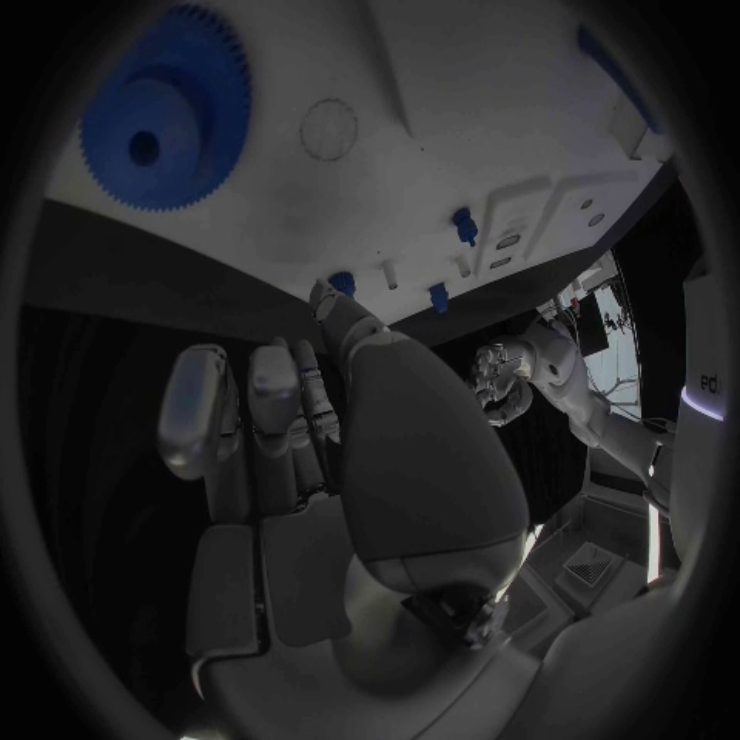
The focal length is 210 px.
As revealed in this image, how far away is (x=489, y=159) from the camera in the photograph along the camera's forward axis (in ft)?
0.270

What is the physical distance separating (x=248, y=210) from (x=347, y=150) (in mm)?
53

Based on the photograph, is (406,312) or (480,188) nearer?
(480,188)

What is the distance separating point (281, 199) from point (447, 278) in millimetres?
197

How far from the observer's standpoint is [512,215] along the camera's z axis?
120 millimetres

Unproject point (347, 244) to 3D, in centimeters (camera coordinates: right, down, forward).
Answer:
(-1.2, -6.8, 13.2)

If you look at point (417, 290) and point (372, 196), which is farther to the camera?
point (417, 290)

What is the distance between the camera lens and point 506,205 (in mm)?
110

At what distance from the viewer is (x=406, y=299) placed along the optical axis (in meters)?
0.254

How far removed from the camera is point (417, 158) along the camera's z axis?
0.266 ft

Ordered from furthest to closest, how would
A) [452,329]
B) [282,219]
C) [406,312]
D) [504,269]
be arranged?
[452,329] → [406,312] → [504,269] → [282,219]

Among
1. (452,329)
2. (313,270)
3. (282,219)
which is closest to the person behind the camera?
(282,219)

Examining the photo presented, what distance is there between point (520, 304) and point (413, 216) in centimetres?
47.7

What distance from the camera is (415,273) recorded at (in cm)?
19.7

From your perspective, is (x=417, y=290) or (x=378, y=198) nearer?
(x=378, y=198)

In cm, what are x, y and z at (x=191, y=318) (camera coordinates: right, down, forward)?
(-14.3, -3.4, 13.4)

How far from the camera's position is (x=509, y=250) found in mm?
168

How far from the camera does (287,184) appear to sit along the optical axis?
0.256 ft

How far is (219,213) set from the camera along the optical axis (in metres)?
0.075

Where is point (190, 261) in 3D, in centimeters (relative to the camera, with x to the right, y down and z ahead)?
(-10.4, -5.1, 9.1)

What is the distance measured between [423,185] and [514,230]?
0.105 meters

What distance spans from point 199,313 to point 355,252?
132 mm

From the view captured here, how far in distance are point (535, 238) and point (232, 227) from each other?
25.8cm
